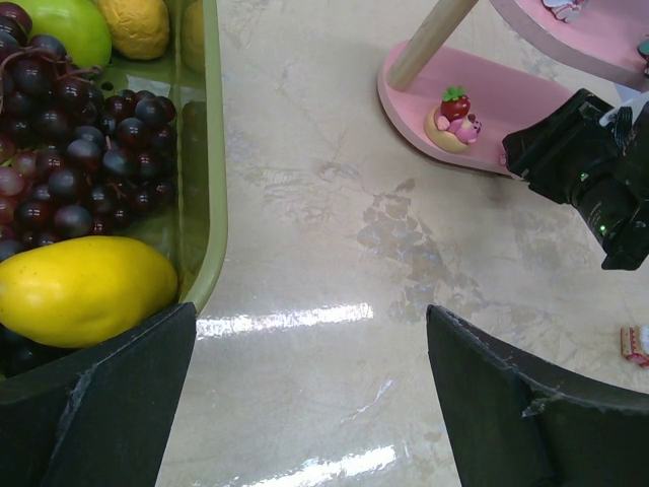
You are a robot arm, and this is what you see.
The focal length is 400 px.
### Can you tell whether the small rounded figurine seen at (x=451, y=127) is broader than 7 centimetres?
no

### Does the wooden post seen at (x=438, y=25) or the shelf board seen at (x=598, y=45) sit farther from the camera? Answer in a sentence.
Comparing how far the wooden post seen at (x=438, y=25) and the shelf board seen at (x=598, y=45) are from the camera, the farther is the wooden post.

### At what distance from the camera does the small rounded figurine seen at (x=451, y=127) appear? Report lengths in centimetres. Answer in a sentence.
Looking through the camera, the small rounded figurine seen at (x=451, y=127) is about 43.7 centimetres away.

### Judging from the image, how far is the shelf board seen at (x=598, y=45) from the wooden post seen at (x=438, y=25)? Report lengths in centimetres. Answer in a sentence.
The wooden post seen at (x=438, y=25) lies at a distance from the shelf board seen at (x=598, y=45) of about 14.1 centimetres.

